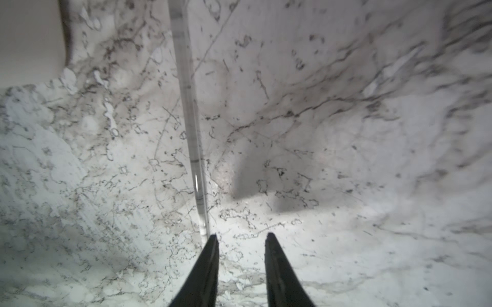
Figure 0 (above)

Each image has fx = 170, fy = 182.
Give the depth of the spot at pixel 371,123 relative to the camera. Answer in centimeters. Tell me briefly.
The spot at pixel 371,123 sits 8.0 cm from the camera.
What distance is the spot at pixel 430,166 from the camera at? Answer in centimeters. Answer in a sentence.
Along the camera's viewing axis, the spot at pixel 430,166 is 8.2 cm out.
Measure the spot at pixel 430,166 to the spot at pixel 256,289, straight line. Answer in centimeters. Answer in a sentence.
The 3D distance between the spot at pixel 430,166 and the spot at pixel 256,289 comes to 14.0 cm.
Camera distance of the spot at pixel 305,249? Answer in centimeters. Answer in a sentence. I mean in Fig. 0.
The distance between the lens and the spot at pixel 305,249 is 11.5 cm.
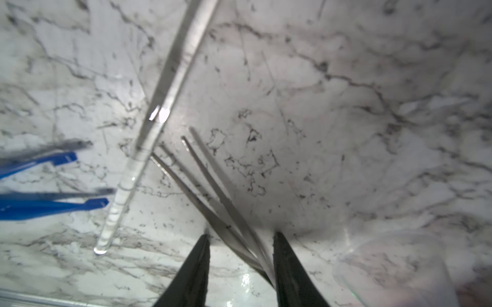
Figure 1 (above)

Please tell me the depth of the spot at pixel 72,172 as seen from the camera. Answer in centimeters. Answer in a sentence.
Along the camera's viewing axis, the spot at pixel 72,172 is 7.6 cm out.
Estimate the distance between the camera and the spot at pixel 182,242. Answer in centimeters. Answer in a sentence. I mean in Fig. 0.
The photo places the spot at pixel 182,242 at a depth of 13.8 cm.
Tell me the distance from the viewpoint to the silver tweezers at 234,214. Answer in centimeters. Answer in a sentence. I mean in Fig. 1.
Looking through the camera, the silver tweezers at 234,214 are about 8.7 cm away.
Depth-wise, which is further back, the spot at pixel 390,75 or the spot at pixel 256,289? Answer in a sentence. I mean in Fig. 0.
As for the spot at pixel 390,75 and the spot at pixel 256,289, the farther away is the spot at pixel 256,289.
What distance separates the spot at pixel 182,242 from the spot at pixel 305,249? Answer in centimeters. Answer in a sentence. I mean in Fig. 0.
The distance of the spot at pixel 182,242 from the spot at pixel 305,249 is about 9.3 cm.
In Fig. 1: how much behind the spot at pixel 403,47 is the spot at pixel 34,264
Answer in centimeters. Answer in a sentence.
From the camera, the spot at pixel 34,264 is more distant than the spot at pixel 403,47 by 6.1 cm.
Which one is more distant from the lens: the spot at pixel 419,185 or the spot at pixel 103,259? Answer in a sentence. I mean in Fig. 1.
Looking at the spot at pixel 419,185 and the spot at pixel 103,259, the one further back is the spot at pixel 103,259.
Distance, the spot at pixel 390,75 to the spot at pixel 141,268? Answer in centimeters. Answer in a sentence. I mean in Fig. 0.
In the real scene, the spot at pixel 390,75 and the spot at pixel 141,268 are separated by 22.8 cm, point to point.
